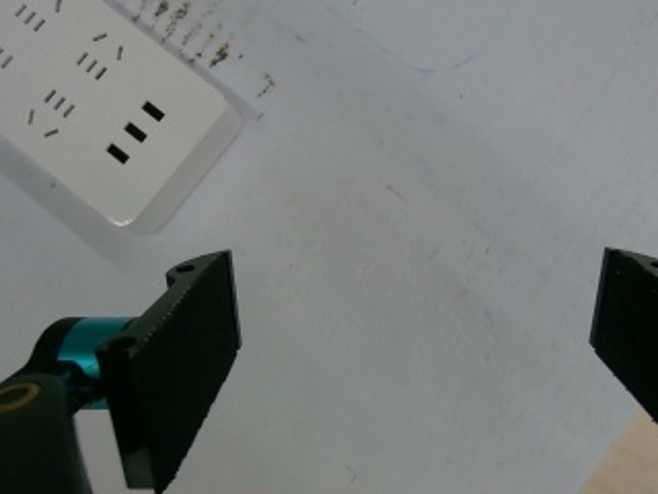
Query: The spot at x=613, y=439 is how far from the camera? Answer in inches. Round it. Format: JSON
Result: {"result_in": 9}
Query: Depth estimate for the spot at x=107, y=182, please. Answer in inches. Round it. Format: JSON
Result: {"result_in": 9}
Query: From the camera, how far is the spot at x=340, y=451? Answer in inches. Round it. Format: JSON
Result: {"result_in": 10}
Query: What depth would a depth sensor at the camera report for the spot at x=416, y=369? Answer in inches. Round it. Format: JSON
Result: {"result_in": 10}
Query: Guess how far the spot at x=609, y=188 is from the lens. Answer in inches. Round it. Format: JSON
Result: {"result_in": 10}
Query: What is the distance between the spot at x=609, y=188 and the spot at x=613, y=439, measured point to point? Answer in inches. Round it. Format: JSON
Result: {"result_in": 6}
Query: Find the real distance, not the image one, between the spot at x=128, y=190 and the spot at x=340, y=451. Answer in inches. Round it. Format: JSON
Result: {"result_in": 7}
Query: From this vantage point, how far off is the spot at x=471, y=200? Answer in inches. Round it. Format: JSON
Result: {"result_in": 10}
